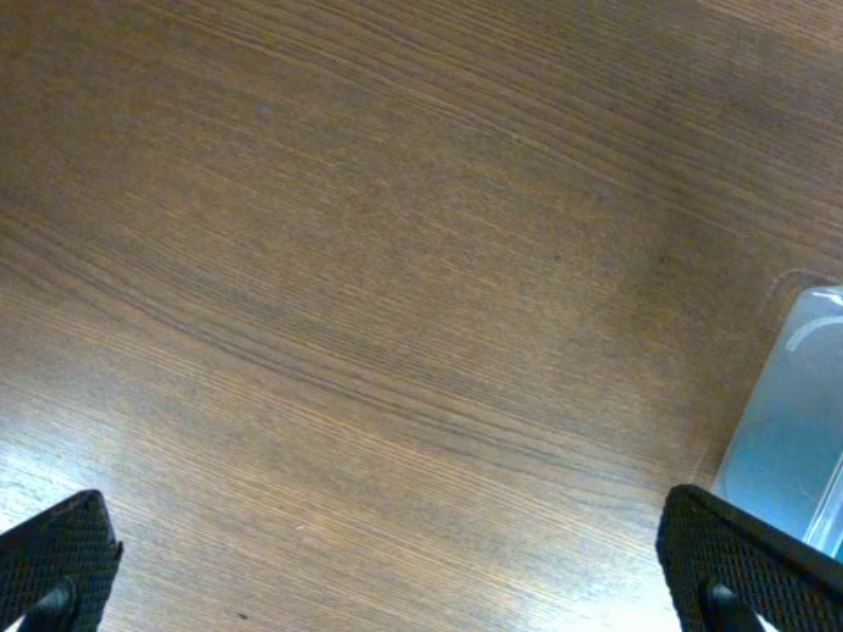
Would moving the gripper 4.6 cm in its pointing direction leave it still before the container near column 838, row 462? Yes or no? yes
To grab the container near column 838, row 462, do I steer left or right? right
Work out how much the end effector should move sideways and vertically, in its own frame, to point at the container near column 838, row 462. right: 16.5 cm, down: 6.7 cm
